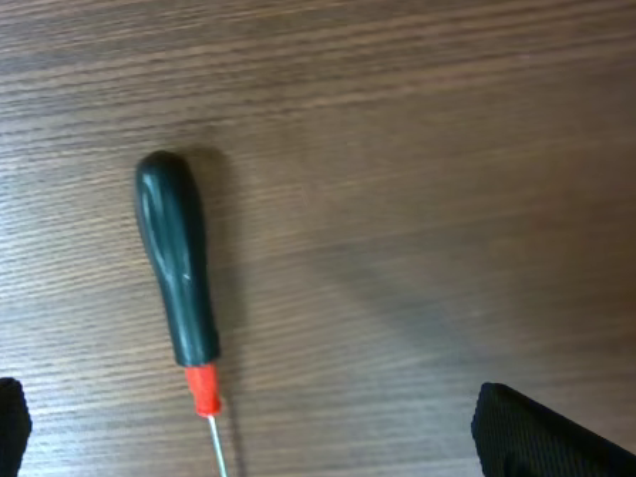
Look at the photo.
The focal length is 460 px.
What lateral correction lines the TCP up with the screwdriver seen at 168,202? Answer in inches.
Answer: Left by 1.1 inches.
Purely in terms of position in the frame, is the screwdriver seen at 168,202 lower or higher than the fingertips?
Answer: Higher.
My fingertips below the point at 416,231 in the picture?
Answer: Yes.
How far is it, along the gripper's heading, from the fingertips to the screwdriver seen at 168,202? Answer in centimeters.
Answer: 7.2 centimeters.
